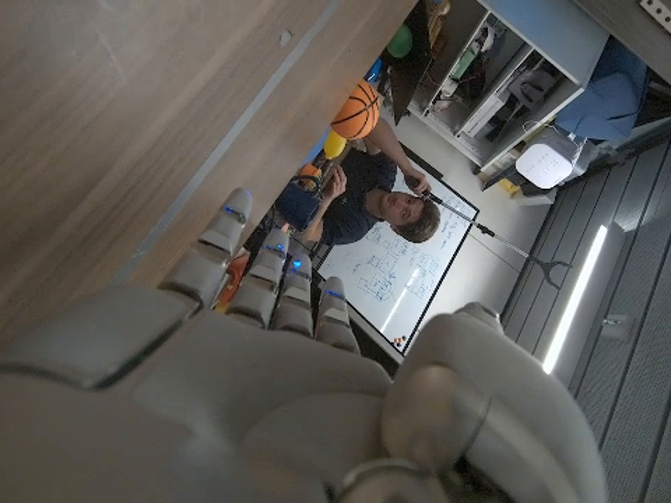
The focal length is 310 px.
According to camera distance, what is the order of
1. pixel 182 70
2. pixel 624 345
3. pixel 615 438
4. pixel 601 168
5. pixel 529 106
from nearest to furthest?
pixel 182 70, pixel 615 438, pixel 624 345, pixel 529 106, pixel 601 168

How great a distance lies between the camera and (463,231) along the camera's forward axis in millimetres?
2211

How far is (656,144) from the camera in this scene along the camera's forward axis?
197.4 cm

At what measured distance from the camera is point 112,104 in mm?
177

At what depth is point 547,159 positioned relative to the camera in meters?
1.897

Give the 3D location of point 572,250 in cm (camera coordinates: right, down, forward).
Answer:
(169.7, -0.5, 209.4)

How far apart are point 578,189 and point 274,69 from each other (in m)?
3.006

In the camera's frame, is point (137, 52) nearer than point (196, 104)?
Yes

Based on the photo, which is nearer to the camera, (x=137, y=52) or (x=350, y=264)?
(x=137, y=52)

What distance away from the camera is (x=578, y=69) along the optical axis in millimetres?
1575

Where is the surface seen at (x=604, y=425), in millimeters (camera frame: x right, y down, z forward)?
(1209, 722, 1288)

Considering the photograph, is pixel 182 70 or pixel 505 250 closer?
pixel 182 70

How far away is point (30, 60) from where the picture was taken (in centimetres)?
13.4

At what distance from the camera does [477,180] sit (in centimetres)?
261.2

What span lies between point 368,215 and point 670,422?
1.405 metres

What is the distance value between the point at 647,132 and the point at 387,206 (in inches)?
83.41

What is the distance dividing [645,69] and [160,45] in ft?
7.734

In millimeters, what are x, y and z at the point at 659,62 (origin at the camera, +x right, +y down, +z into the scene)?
(1391, -752, 1248)

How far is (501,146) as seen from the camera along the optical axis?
2268mm

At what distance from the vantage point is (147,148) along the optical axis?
0.218 metres

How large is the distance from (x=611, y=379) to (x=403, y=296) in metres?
1.129

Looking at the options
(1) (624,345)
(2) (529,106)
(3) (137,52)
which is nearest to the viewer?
(3) (137,52)

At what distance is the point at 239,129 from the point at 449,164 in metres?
2.596
